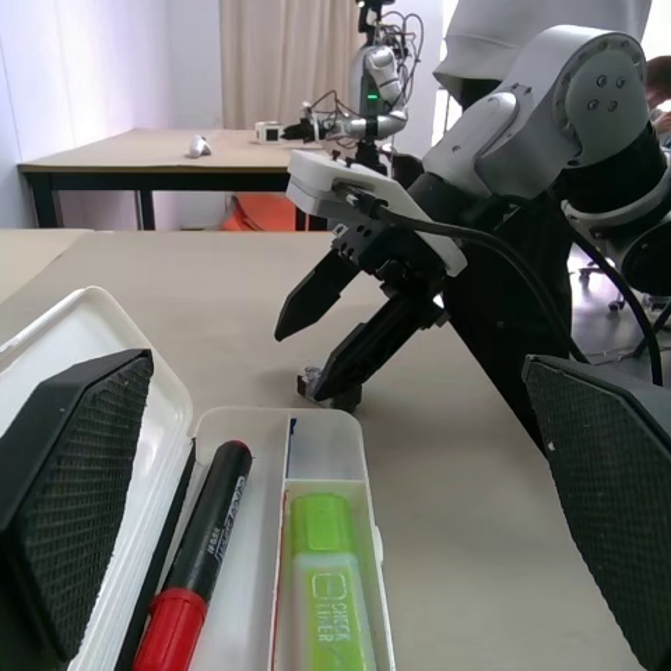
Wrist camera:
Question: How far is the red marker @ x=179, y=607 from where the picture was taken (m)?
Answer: The camera is separated from the red marker @ x=179, y=607 by 0.18 m.

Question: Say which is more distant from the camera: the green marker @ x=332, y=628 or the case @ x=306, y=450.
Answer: In terms of distance to the camera, between the green marker @ x=332, y=628 and the case @ x=306, y=450 the larger belongs to the case.

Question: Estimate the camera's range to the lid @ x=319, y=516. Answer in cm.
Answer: The distance from the camera to the lid @ x=319, y=516 is 21 cm.

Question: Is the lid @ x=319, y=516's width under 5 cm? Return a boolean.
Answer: true

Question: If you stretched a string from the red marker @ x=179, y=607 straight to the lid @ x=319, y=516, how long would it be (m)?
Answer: Straight-line distance, the red marker @ x=179, y=607 to the lid @ x=319, y=516: 0.06 m.

